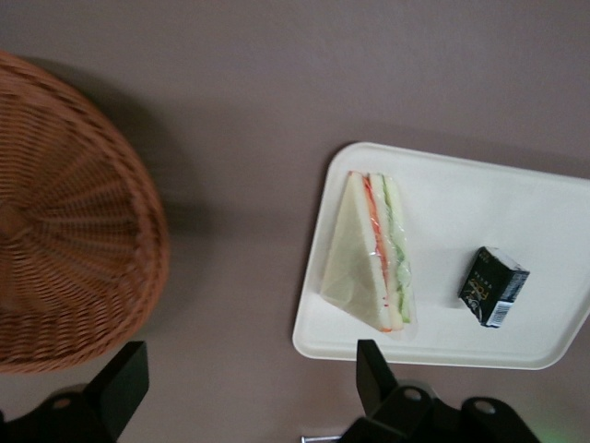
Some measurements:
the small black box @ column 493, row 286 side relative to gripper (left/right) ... right
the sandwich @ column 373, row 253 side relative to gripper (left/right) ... right
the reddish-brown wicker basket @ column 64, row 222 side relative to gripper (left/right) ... left
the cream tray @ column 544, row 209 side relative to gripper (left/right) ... right
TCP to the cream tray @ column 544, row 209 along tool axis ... 241 mm
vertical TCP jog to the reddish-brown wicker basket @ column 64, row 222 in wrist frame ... 27 mm up
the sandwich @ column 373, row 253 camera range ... 320 mm
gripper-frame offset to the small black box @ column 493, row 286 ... 224 mm right; 48 mm down; 211 mm forward
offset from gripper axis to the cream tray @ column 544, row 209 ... 290 mm right; 32 mm up
